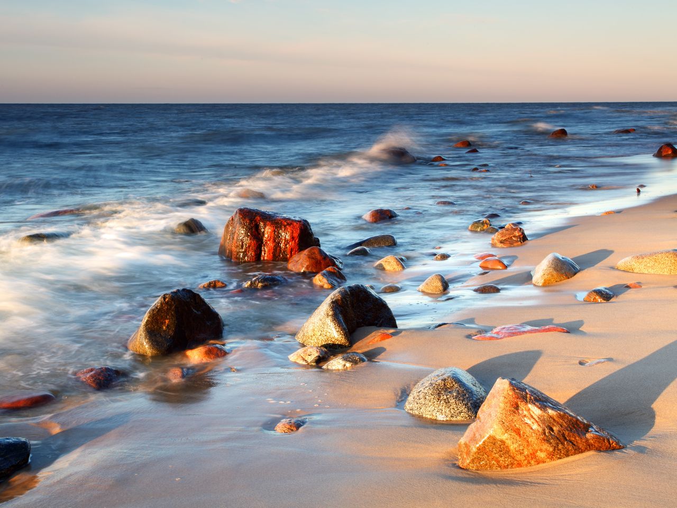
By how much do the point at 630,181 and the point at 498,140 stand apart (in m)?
16.5

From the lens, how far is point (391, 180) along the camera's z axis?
15398 millimetres

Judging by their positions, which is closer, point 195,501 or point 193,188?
point 195,501

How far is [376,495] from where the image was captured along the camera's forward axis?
1973 mm

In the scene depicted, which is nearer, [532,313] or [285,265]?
[532,313]

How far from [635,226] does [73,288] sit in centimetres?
639

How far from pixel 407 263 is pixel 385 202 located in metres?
5.10

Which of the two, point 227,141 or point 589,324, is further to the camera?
point 227,141

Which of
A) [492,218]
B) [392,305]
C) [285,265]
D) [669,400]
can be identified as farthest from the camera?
[492,218]

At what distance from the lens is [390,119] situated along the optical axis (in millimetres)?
49281

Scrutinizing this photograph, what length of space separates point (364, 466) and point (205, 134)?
30551 mm

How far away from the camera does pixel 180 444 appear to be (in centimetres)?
262

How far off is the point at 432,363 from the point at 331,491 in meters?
1.50

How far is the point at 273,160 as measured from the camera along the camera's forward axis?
67.1 ft

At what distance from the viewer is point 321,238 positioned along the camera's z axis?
8383 millimetres

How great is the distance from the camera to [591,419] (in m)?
2.42

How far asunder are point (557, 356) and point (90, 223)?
791 centimetres

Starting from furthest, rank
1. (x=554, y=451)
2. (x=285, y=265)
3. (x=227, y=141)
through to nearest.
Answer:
1. (x=227, y=141)
2. (x=285, y=265)
3. (x=554, y=451)

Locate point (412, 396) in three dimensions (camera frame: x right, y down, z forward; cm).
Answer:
(36, 68, 281)

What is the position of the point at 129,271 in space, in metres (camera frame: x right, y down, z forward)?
(-2.34, 0.19, 6.59)

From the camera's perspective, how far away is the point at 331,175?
16203 mm

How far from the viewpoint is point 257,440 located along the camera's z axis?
2596 millimetres

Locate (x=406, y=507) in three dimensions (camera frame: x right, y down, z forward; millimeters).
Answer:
(217, 808, 1872)
